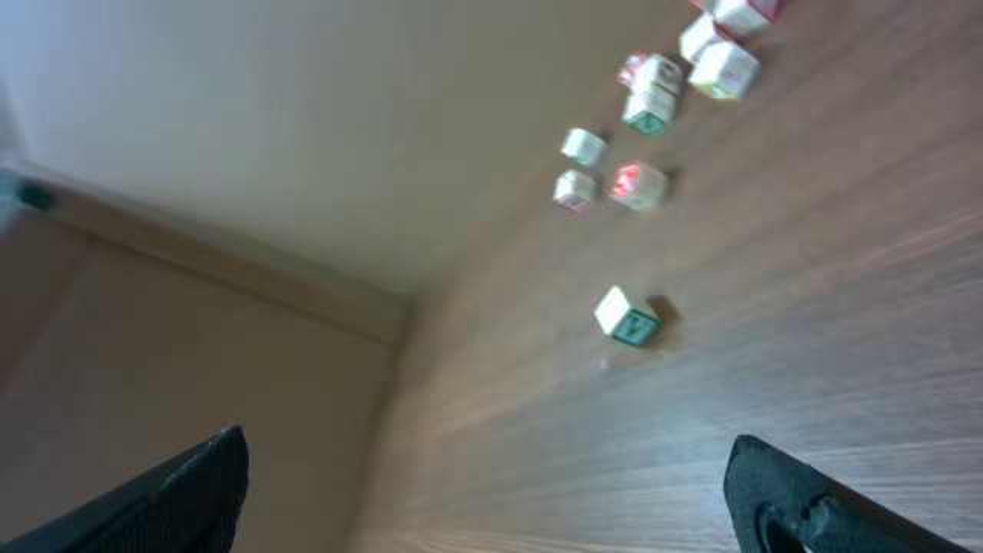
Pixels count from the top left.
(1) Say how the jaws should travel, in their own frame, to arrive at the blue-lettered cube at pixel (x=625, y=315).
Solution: Right by 9.9 cm, down by 10.5 cm, forward by 24.5 cm.
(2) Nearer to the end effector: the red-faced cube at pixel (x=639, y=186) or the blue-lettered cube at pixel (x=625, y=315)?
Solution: The blue-lettered cube.
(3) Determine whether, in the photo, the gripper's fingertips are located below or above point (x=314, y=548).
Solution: Above.
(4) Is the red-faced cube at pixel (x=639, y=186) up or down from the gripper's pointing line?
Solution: Down.
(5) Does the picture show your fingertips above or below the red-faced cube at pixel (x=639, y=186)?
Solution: Below.
